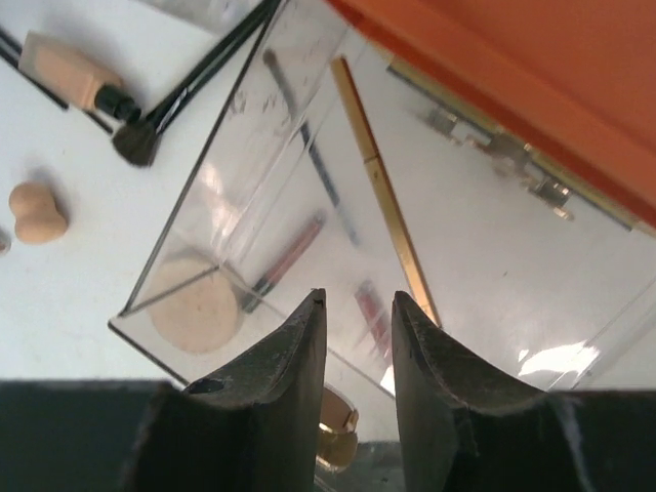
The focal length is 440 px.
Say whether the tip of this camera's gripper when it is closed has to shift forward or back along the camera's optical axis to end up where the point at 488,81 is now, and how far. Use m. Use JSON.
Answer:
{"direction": "back", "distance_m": 0.049}

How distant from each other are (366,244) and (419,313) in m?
0.227

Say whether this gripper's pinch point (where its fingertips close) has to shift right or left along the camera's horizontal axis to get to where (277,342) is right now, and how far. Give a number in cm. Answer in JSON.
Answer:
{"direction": "left", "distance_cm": 2.1}

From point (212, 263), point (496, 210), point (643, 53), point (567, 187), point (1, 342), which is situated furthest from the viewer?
point (1, 342)

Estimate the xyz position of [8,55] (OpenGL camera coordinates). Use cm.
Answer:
(-27.5, 16.4, -40.2)

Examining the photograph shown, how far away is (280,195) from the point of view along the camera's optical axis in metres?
0.355

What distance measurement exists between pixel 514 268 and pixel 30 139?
1.416ft

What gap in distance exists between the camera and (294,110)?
0.337m

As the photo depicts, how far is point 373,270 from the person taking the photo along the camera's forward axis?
345mm

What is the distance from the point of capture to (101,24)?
1.219 ft

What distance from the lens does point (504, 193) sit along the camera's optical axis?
0.995 ft

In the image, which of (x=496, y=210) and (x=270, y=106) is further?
(x=270, y=106)

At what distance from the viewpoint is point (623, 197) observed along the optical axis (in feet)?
0.488

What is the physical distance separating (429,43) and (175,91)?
0.300m

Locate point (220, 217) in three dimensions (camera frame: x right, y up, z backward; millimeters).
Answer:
(-88, 23, -376)

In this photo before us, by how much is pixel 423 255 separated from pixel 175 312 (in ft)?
0.726

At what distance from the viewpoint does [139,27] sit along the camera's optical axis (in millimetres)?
362

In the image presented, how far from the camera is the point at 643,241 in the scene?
11.11 inches

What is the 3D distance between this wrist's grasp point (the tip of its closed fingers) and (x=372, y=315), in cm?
20.9

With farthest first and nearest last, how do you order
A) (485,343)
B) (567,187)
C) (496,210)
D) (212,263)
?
(212,263)
(485,343)
(496,210)
(567,187)

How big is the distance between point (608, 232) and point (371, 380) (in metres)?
0.213

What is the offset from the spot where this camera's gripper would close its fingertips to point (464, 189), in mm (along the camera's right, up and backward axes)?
(88, 58, -162)

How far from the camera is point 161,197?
0.389 m

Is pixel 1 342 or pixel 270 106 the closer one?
pixel 270 106

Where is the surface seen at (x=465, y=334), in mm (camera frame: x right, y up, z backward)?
(107, -69, -334)

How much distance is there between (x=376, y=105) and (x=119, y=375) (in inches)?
13.99

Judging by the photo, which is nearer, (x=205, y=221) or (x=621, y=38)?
(x=621, y=38)
